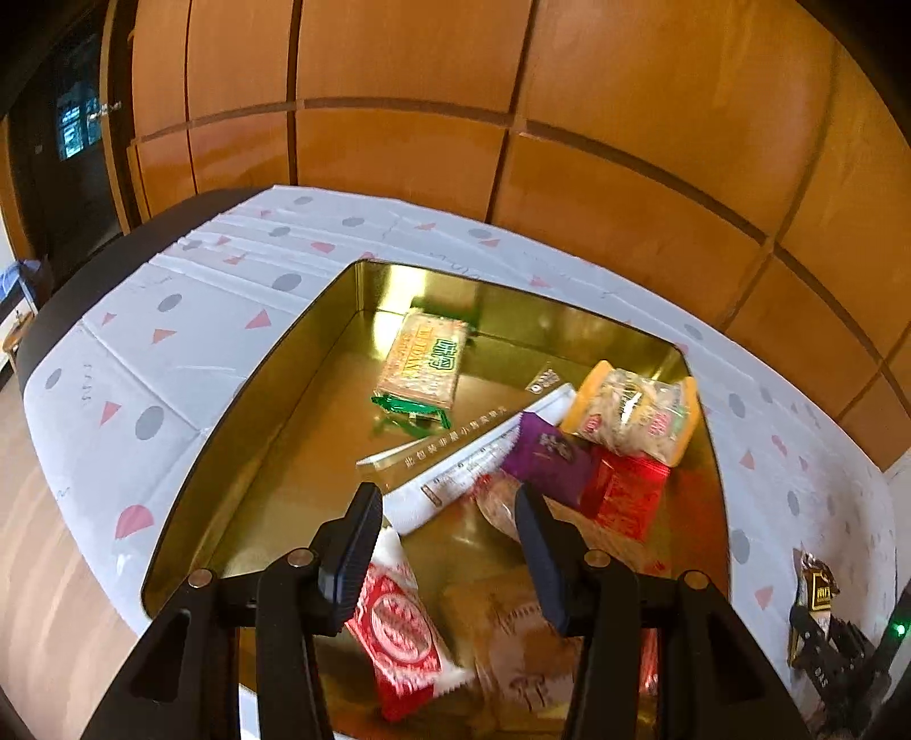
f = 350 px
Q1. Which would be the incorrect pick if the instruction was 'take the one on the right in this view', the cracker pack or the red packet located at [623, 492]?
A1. the cracker pack

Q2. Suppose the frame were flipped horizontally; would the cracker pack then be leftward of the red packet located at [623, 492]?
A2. no

